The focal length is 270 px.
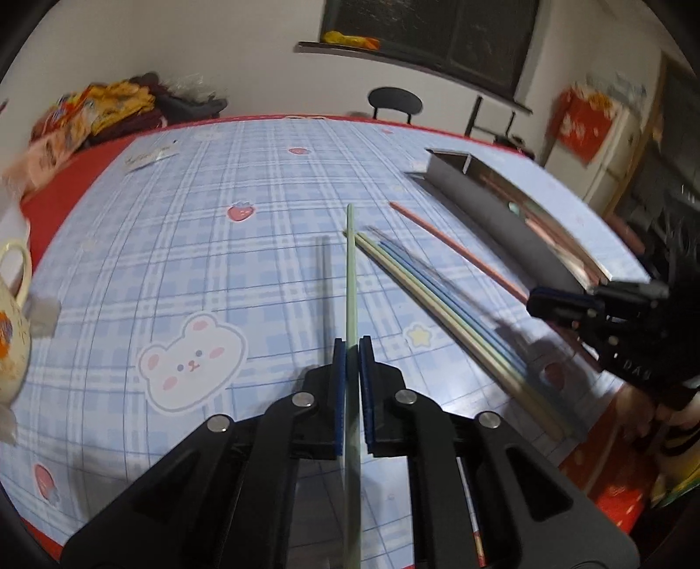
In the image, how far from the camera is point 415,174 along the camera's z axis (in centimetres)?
33.3

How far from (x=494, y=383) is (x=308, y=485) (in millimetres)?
123

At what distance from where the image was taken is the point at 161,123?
1.702 ft

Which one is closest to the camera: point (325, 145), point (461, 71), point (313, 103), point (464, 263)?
point (464, 263)

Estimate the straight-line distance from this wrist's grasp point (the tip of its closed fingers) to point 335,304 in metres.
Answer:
0.043

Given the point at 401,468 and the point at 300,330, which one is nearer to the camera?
the point at 401,468

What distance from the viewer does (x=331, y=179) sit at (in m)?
0.281

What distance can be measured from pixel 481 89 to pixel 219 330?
5.717 ft

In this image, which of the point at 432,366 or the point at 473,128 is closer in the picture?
the point at 432,366

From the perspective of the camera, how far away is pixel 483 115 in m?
1.286

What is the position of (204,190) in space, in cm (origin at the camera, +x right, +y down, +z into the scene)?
(-14.9, -9.3, 23.6)

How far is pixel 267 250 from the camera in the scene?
191 mm

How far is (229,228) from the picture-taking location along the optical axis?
201 millimetres

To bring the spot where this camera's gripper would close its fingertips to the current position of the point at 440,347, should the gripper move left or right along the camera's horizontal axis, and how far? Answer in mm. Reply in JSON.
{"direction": "right", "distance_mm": 57}

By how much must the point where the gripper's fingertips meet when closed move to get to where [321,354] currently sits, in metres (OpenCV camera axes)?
(-0.015, 0.005, 0.012)

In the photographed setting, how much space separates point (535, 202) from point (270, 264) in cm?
31.3

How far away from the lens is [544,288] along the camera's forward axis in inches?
6.13

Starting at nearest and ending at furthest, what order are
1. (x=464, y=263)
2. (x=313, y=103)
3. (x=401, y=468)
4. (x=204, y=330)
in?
(x=401, y=468) < (x=204, y=330) < (x=464, y=263) < (x=313, y=103)

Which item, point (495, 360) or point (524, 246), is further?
point (524, 246)

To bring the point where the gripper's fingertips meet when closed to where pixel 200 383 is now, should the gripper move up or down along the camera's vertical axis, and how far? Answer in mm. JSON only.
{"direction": "down", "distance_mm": 19}

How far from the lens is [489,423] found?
0.206 ft

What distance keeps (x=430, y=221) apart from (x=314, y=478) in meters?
0.238

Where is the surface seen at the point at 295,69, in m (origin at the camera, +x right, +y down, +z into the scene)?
(-0.239, -0.920, 0.894)

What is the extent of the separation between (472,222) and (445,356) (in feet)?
0.594

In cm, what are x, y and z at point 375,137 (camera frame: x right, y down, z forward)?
(4.4, -24.9, 42.3)

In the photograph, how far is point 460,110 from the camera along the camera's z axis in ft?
4.084

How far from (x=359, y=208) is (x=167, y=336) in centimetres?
19.5
